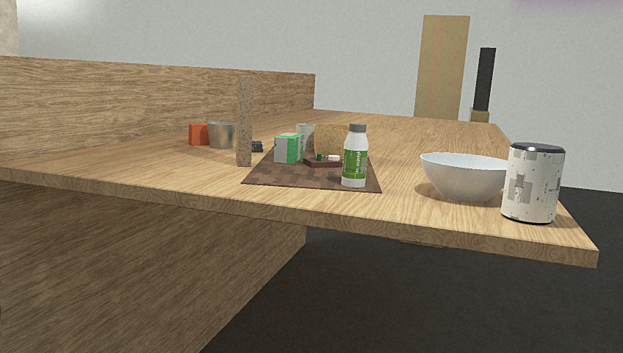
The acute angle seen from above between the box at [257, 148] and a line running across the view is 79°.
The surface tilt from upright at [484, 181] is 27°.
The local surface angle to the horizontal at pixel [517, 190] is 90°.
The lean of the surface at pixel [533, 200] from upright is 0°.
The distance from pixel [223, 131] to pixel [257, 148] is 0.091 m.
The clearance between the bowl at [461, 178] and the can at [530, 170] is 0.019 m.
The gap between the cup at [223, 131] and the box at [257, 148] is 0.037 m.
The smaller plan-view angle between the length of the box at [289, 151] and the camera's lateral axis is 78°.
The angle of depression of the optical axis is 12°.
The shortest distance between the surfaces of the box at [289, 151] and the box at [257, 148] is 0.067 m.
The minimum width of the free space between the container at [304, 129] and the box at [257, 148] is 0.087 m.
